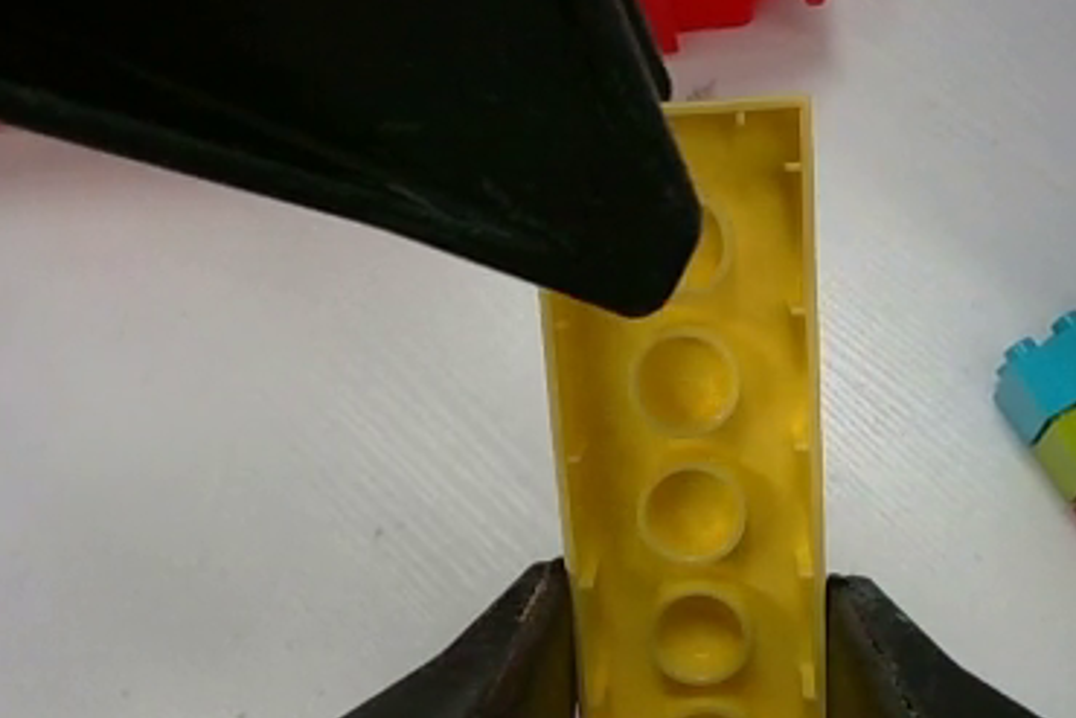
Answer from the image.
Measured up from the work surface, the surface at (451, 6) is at 26.3 cm.
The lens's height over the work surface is 34.1 cm.
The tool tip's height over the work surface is 19.2 cm.
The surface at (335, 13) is 26.6 cm above the work surface.
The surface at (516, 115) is 25.6 cm above the work surface.
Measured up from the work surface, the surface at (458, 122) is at 25.7 cm.
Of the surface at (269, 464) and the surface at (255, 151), the surface at (269, 464) is lower.
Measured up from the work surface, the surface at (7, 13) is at 27.4 cm.
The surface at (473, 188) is 25.3 cm above the work surface.
